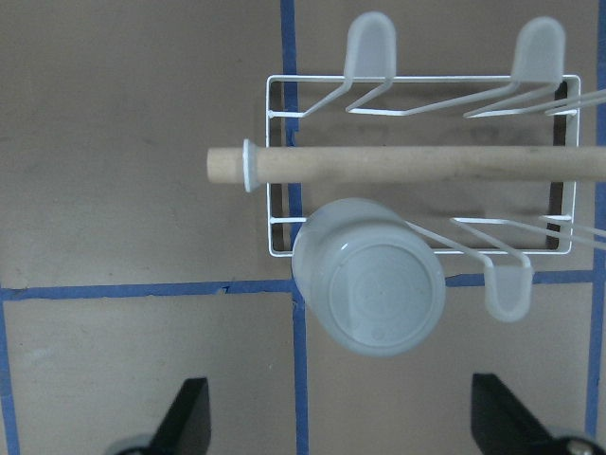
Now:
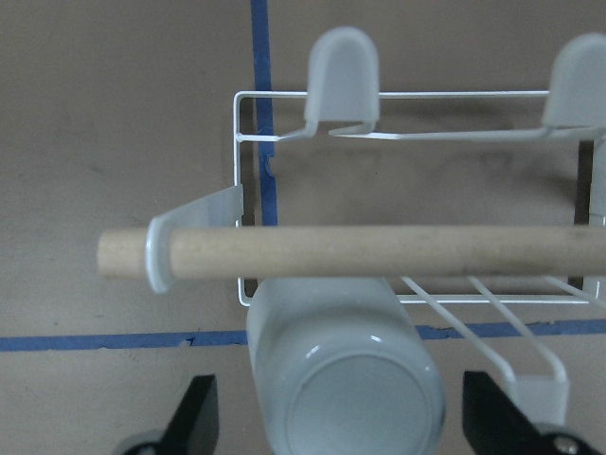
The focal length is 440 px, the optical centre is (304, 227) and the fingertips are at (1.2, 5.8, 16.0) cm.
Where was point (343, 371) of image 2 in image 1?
[369, 258]
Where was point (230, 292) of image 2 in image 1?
[261, 246]
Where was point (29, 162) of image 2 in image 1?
[91, 135]
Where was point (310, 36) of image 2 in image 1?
[330, 30]
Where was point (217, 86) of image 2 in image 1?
[251, 72]
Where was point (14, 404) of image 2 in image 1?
[71, 344]
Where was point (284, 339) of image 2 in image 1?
[326, 241]
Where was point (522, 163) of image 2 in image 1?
[506, 137]
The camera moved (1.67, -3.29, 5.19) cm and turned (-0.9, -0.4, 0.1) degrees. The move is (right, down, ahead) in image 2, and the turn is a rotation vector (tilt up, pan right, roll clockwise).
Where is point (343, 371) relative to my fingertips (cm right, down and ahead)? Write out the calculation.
In image 1: (369, 258)
Lens distortion: small
Without the rotation = (369, 258) rotated by (0.9, 0.4, -0.1) degrees = (372, 251)
Shift in y = 251 - 371 = -120 px
Pixels from centre = 251 - 227 = 24 px
Depth = (focal length * move down - pixels from centre * move ahead) / shift = (440 * (-3.29) - 24 * 5.19) / (-120) = (-1447.6 - 124.56) / (-120) = -1572.16 / (-120) = 13.1 cm
Right of the camera = (x - centre x) * depth / focal length = (343 - 304) * 13.1 / 440 = 1.2 cm
Down from the camera = (y - centre y) * depth / focal length = (371 - 227) * 13.1 / 440 = 4.3 cm
From the fingertips = (right, down, depth) - fingertips = (1.2, 4.3, 13.1) - (1.2, 5.8, 16.0) = (0.0, -1.5, -2.9) cm
Between the fingers? maybe
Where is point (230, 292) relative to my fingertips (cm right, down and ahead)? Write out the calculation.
In image 1: (261, 246)
Lens distortion: small
Without the rotation = (261, 246) rotated by (0.9, 0.4, -0.1) degrees = (264, 239)
Shift in y = 239 - 292 = -53 px
Pixels from centre = 239 - 227 = 12 px
Depth = (focal length * move down - pixels from centre * move ahead) / shift = (440 * (-3.29) - 12 * 5.19) / (-53) = (-1447.6 - 62.28) / (-53) = -1509.88 / (-53) = 28.5 cm
Right of the camera = (x - centre x) * depth / focal length = (230 - 304) * 28.5 / 440 = -4.8 cm
Down from the camera = (y - centre y) * depth / focal length = (292 - 227) * 28.5 / 440 = 4.2 cm
From the fingertips = (right, down, depth) - fingertips = (-4.8, 4.2, 28.5) - (1.2, 5.8, 16.0) = (-6.0, -1.6, 12.5) cm
Between the fingers? no
